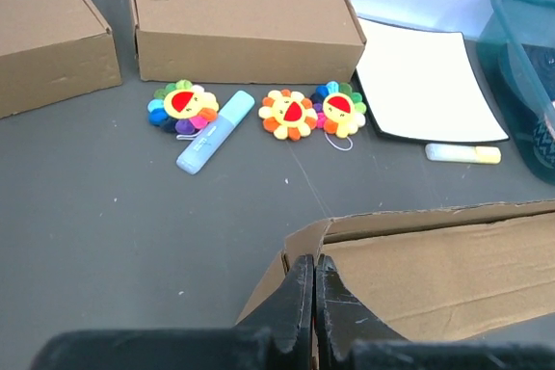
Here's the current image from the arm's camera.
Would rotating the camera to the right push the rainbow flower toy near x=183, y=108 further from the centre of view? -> Yes.
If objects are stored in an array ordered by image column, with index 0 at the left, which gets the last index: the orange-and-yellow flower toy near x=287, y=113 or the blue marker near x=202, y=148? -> The orange-and-yellow flower toy.
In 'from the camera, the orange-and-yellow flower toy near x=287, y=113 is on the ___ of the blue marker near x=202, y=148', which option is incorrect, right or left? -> Left.
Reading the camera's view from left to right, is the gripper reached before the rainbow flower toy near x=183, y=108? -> No.
